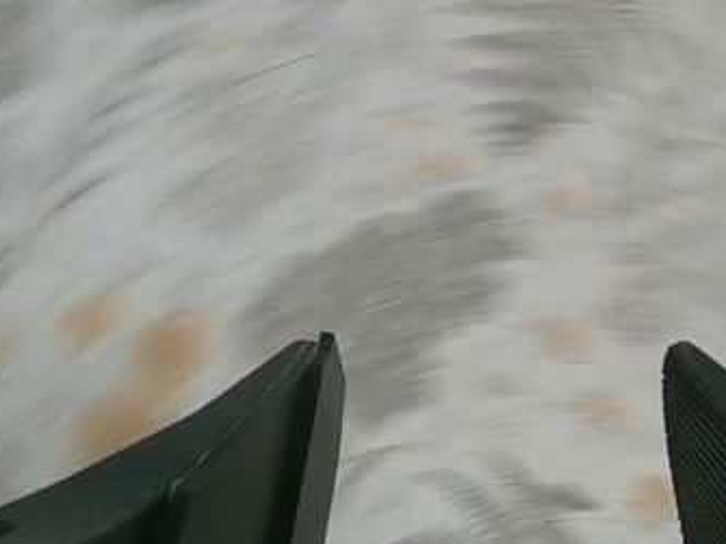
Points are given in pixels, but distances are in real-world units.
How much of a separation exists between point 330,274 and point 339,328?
25 millimetres

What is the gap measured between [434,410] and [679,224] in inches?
5.40

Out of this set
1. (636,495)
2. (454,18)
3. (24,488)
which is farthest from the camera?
(454,18)

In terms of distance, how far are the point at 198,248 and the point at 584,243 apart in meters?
0.170

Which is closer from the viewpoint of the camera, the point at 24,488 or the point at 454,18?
the point at 24,488

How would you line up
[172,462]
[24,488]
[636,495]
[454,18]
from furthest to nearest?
[454,18] > [24,488] > [636,495] > [172,462]

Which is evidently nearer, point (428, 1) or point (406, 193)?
point (406, 193)

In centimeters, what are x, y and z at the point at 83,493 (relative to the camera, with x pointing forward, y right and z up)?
(9.2, -2.5, -2.0)

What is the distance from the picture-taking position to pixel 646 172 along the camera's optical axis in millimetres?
413

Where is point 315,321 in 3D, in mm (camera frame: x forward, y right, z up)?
(410, -19, -21)

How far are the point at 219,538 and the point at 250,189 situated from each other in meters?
0.347

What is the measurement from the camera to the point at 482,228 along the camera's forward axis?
0.414m

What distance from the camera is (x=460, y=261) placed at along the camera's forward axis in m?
0.411

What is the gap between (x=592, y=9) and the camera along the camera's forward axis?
0.441m

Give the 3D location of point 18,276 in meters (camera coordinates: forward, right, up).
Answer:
(0.432, -0.147, -0.001)

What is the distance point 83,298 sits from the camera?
1.396 feet

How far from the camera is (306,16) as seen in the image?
45.7cm

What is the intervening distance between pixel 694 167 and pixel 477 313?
122mm

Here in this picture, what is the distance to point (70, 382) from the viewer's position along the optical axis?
41.4cm

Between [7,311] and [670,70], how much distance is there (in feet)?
1.042

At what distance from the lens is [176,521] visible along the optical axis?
82mm

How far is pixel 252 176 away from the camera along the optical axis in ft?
1.424
